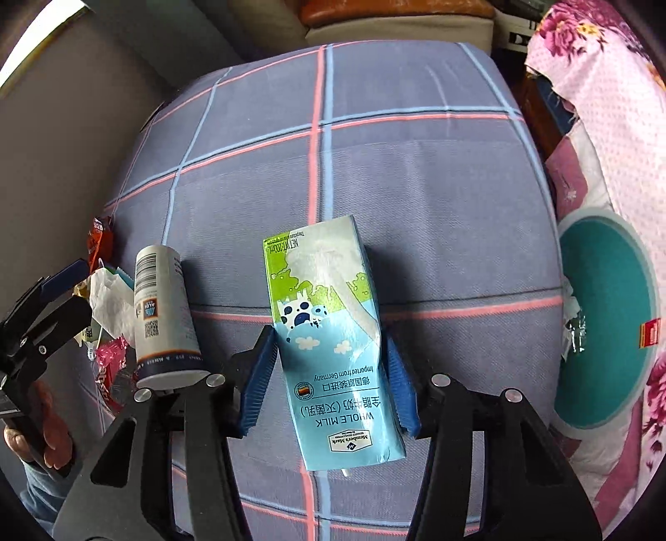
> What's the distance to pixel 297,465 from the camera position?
About 13.2 cm from the camera.
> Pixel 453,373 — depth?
I'd say 12.3 cm.
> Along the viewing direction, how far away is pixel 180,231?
Depth: 21.5 cm.
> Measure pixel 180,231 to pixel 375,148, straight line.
About 19.0 cm.
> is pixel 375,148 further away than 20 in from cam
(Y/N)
N
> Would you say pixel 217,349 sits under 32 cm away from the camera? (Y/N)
Y
